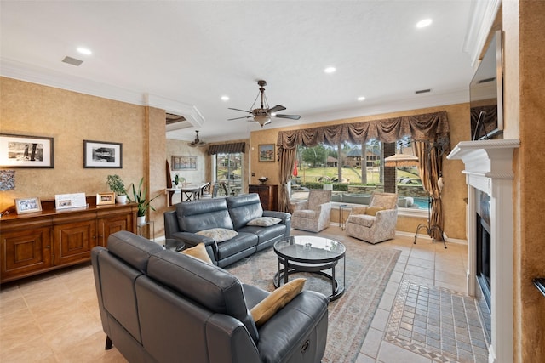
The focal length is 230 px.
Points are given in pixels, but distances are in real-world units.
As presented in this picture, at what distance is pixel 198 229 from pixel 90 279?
1499 millimetres

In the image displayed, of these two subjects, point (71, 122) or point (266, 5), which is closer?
point (266, 5)

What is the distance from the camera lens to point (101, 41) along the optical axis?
256 centimetres

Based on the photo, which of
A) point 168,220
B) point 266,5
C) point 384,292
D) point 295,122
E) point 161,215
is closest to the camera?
point 266,5

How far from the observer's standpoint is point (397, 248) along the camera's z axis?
4.08m

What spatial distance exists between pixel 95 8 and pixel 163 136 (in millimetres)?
2759

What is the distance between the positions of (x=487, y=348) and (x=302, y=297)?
1.63m

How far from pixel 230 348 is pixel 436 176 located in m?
4.89

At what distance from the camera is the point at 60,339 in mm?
1928

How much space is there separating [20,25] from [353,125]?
5.33 m

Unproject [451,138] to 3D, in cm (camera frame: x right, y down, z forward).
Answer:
(340, -82, 433)

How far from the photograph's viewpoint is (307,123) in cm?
602

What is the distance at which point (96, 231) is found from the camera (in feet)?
11.1

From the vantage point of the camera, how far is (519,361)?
4.34 feet

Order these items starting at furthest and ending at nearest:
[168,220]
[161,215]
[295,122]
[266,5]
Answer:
[295,122]
[161,215]
[168,220]
[266,5]

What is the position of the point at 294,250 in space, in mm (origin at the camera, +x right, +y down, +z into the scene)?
(269, 853, 2822)

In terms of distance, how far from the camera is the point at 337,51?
2777mm

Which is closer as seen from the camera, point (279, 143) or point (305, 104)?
point (305, 104)

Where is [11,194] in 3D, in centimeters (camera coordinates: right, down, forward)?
(-350, 17, 306)

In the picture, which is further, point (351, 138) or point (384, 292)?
point (351, 138)

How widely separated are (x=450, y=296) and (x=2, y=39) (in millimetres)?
5735

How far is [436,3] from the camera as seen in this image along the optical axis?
6.59 ft

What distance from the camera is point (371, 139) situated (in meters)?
5.15
